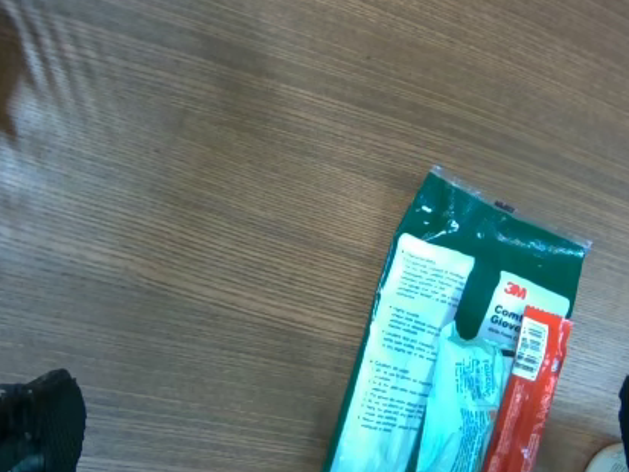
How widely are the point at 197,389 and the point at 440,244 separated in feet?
0.543

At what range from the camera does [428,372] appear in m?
0.293

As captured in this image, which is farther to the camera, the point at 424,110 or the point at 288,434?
the point at 424,110

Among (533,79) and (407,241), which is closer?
(407,241)

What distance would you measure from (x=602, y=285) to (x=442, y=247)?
133 millimetres

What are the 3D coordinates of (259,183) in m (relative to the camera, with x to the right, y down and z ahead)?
(-0.031, -0.031, 0.296)

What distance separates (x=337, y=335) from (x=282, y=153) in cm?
11.5

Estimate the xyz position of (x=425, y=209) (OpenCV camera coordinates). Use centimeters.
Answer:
(7.0, -1.7, 30.6)

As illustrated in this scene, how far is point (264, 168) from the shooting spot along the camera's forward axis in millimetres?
296

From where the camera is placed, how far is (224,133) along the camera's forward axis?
0.293 meters

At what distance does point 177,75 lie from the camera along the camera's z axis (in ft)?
0.950

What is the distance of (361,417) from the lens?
11.14 inches

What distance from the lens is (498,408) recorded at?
0.294 m

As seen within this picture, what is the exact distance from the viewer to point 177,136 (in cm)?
28.8

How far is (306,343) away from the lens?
0.975ft

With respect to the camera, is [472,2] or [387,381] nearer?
[387,381]

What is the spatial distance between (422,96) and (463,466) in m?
0.229

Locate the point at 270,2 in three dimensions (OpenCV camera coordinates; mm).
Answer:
(-26, -142, 300)

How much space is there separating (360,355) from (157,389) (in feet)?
0.373

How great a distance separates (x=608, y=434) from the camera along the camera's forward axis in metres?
0.332

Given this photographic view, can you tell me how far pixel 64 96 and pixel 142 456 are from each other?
0.199 m
